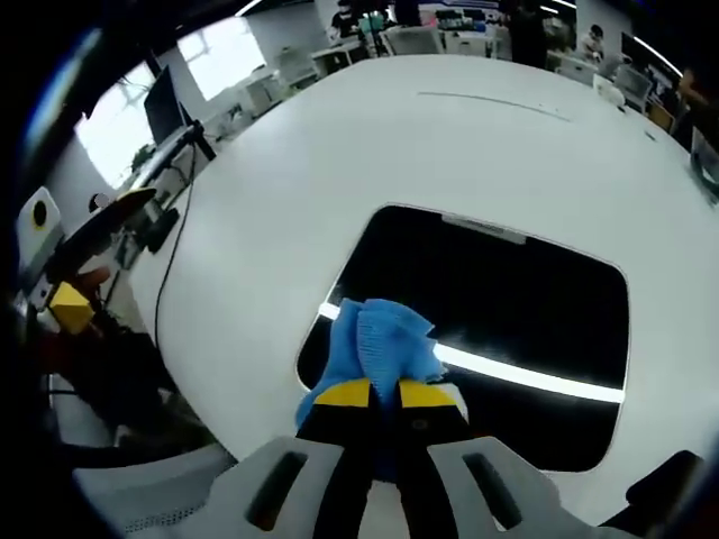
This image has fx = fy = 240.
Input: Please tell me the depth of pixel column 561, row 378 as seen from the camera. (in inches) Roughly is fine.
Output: ~4 in.
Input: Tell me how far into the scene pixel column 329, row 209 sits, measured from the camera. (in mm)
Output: ~223 mm.
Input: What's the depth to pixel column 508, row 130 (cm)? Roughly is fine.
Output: ~24 cm.
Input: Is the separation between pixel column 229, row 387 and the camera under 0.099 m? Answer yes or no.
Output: No.
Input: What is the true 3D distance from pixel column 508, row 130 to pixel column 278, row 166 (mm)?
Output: ~333 mm.
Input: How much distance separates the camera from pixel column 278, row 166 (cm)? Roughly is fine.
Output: ~30 cm.
